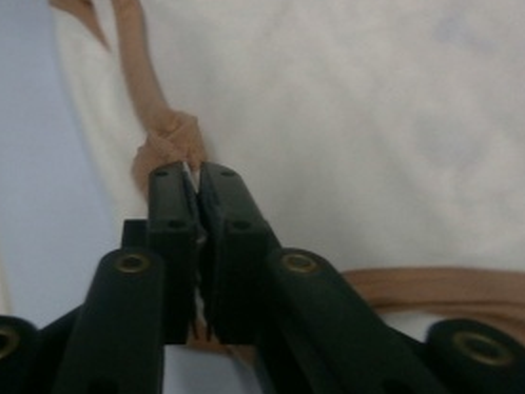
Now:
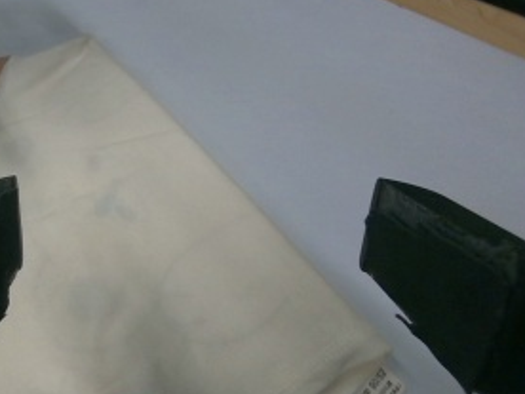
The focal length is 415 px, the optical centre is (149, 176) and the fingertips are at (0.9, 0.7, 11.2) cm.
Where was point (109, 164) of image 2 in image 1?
out of view
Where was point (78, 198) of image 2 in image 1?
[409, 16]
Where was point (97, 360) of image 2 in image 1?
[464, 213]
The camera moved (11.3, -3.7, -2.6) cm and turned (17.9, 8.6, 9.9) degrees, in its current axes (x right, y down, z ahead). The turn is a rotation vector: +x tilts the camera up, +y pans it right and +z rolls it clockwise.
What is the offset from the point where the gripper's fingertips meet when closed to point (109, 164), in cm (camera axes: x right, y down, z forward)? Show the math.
Match in image 1: out of view, so can't triangulate
Depth by eye: about 24.5 cm
Right of the camera = (x - centre x) * depth / focal length = (109 - 149) * 24.5 / 415 = -2.4 cm
Down from the camera = (y - centre y) * depth / focal length = (164 - 176) * 24.5 / 415 = -0.7 cm
Offset = (right, down, depth) - fingertips = (-2.4, -0.7, 24.5) - (0.9, 0.7, 11.2) = (-3.3, -1.4, 13.3) cm
Between the fingers? no
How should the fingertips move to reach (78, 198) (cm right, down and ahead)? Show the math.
Match in image 1: (409, 16)
Lens distortion: small
Without the rotation = (409, 16) rotated by (-17.9, -8.6, -9.9) degrees = (298, 128)
Shift in x = 298 - 78 = 220 px
Pixels from centre = 298 - 149 = 149 px
Depth = (focal length * move right - pixels from centre * move ahead) / shift = (415 * 11.3 - 149 * (-2.6)) / 220 = (4689.5 - (-387.4)) / 220 = 5076.9 / 220 = 23.1 cm
Right of the camera = (x - centre x) * depth / focal length = (78 - 149) * 23.1 / 415 = -4.0 cm
Down from the camera = (y - centre y) * depth / focal length = (198 - 176) * 23.1 / 415 = 1.2 cm
Offset = (right, down, depth) - fingertips = (-4.0, 1.2, 23.1) - (0.9, 0.7, 11.2) = (-4.9, 0.5, 11.9) cm
Between the fingers? no
